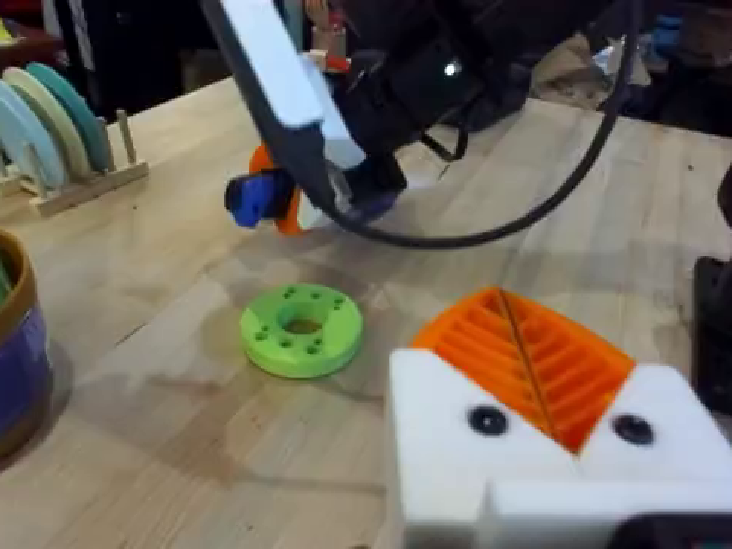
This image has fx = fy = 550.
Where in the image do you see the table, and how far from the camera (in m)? (165,290), 0.455 meters
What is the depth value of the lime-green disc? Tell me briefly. About 0.418 meters.
